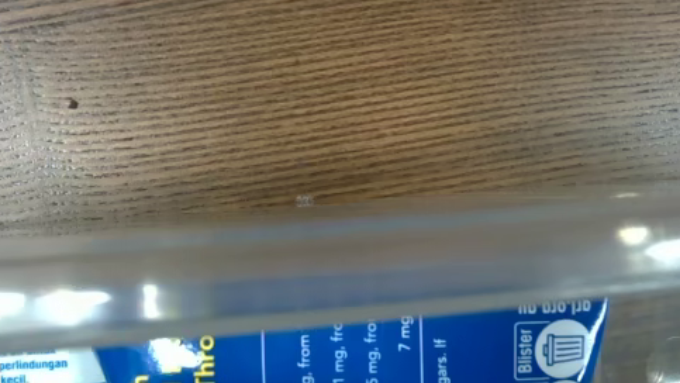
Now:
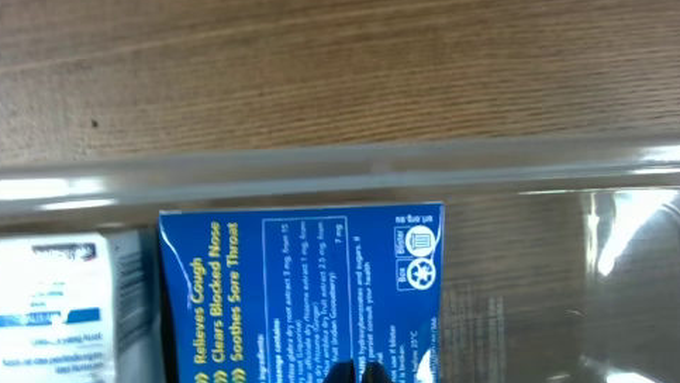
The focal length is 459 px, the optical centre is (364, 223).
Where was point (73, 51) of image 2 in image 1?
[38, 0]
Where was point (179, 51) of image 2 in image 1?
[185, 2]
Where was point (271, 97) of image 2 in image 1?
[309, 67]
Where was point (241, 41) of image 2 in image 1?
out of view
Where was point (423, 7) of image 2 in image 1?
out of view
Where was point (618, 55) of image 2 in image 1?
out of view
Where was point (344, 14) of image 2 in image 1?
out of view
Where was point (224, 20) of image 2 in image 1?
out of view
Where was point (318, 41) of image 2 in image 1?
out of view
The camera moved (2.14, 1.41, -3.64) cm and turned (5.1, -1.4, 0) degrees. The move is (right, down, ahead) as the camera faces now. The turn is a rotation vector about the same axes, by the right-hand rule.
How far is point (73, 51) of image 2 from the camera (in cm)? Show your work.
Match in image 1: (38, 0)
Lens distortion: small
Without the rotation = (38, 0) rotated by (-5.1, 1.4, 0) degrees = (66, 52)
Parallax in x = 66 - 73 = -7 px, too small to triangulate
Depth by eye ~ 15.4 cm
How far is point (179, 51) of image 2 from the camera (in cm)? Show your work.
Match in image 1: (185, 2)
Lens distortion: small
Without the rotation = (185, 2) rotated by (-5.1, 1.4, 0) degrees = (204, 52)
Parallax in x = 204 - 179 = 25 px
Pixels from centre = 204 - 364 = -160 px
Depth = (focal length * move right - pixels from centre * move ahead) / parallax = (459 * 2.14 - (-160) * (-3.64)) / 25 = (982.26 - 582.4) / 25 = 399.86 / 25 = 16.0 cm
